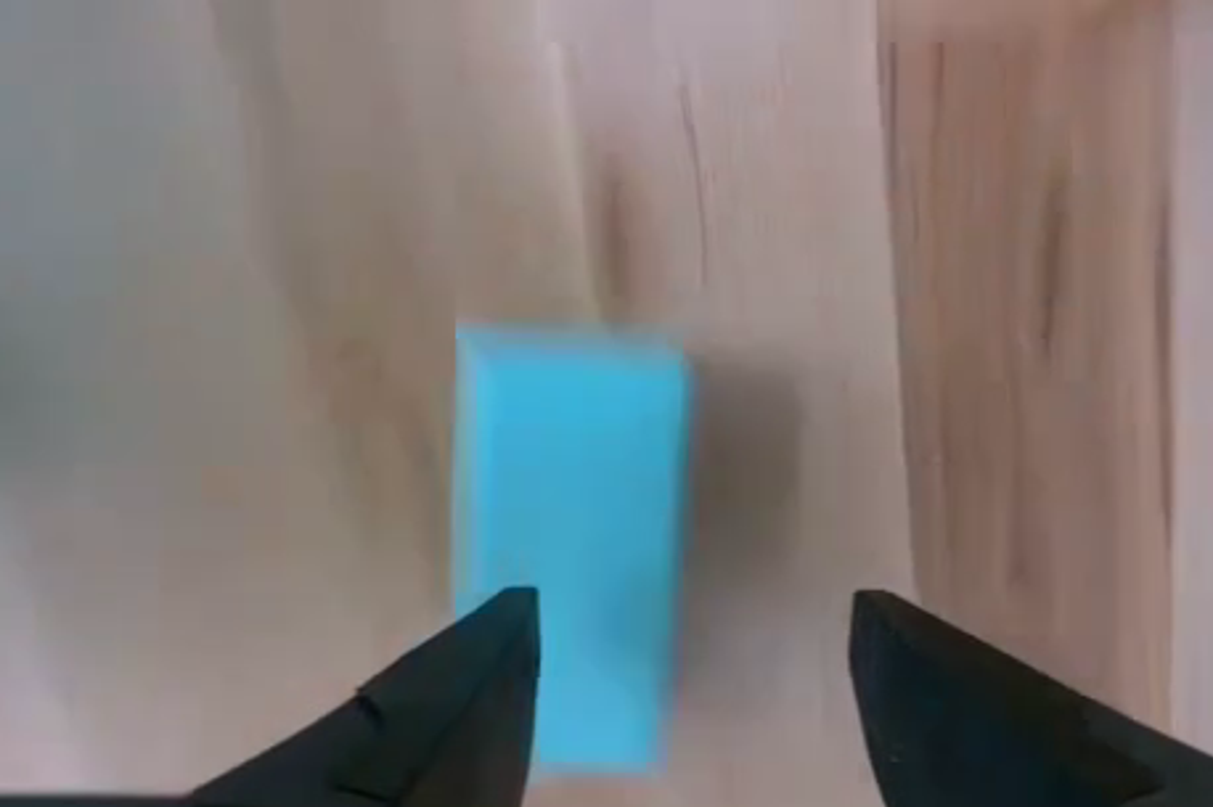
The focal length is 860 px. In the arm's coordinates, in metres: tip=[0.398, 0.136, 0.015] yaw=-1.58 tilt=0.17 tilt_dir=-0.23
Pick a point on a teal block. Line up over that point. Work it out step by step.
Teal block: at (568, 578)
Spot straight below the gripper: (688, 572)
Offset right in the image ≈ -0.019 m
Offset up in the image ≈ 0.005 m
Image right, in the arm's axes = (cos(yaw), sin(yaw)) = (cos(-1.58), sin(-1.58)) = (-0.009, -1.000)
Image up, in the arm's axes = (-sin(yaw), cos(yaw)) = (1.000, -0.009)
Move = offset right × image right + offset up × image up = -0.019 × (-0.009, -1.000) + 0.005 × (1.000, -0.009) = (0.005, 0.019) m
New position = tip + move = (0.398, 0.136) + (0.005, 0.019) = (0.403, 0.155) m
Distance to move = √(0.005² + 0.019²) = 0.01965 m
Lined up already (within 0.02 m)? 0.01965 < 0.02, so yes
